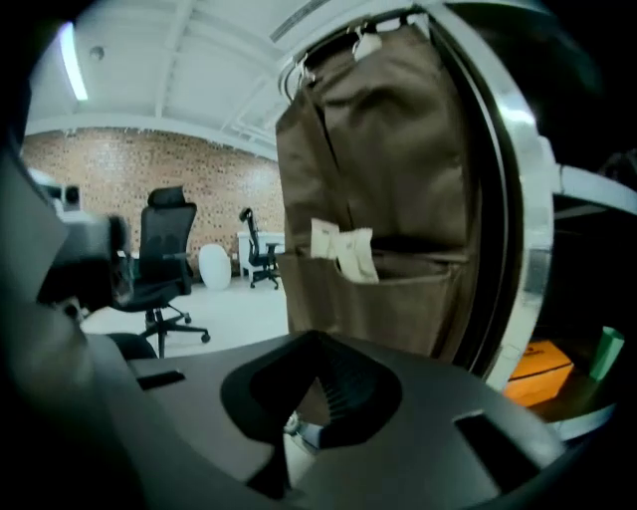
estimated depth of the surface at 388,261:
14.5 cm
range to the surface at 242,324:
115.4 cm
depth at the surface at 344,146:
11.5 cm
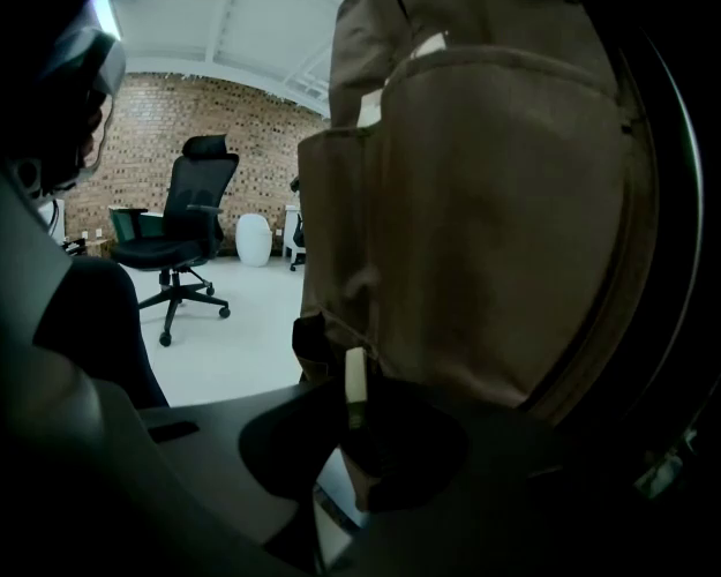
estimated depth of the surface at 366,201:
11.6 cm
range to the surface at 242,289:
135.6 cm
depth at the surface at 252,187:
197.6 cm
